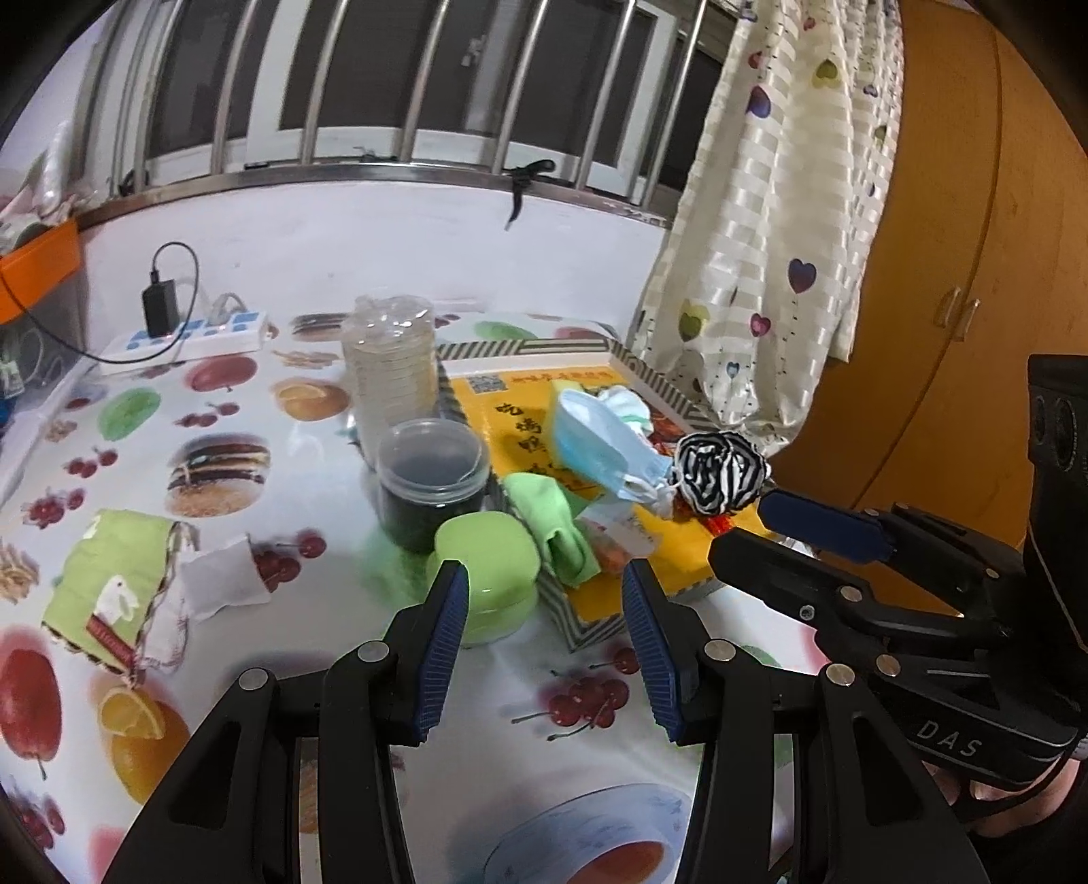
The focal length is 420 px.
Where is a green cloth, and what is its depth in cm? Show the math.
Position in the image: (545, 504)
Edge pixels: (533, 473), (590, 577)
Apparent size = √((590 - 533)² + (577 - 473)²) = 119 px
True size ≈ 7.5 cm
Depth = focal length · true size / apparent size = 420 · 7.5 / 119 = 26.5 cm
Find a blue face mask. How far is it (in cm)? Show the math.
Position in the image: (591, 440)
Edge pixels: (553, 416), (670, 485)
Apparent size = √((670 - 553)² + (485 - 416)²) = 136 px
True size ≈ 8.6 cm
Depth = focal length · true size / apparent size = 420 · 8.6 / 136 = 26.6 cm
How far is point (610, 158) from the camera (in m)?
0.623
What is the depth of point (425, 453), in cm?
24.4
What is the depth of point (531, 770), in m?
0.165
